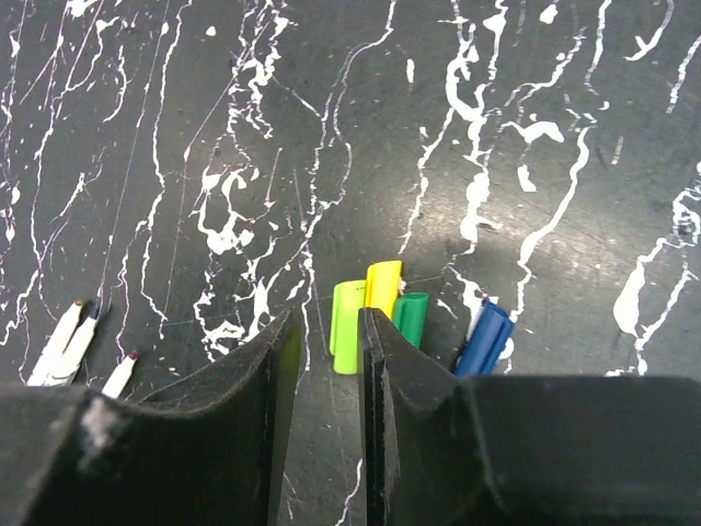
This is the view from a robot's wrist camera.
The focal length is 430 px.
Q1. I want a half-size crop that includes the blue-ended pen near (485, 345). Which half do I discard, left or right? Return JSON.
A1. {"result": "left"}

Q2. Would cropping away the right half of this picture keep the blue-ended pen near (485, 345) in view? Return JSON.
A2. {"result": "no"}

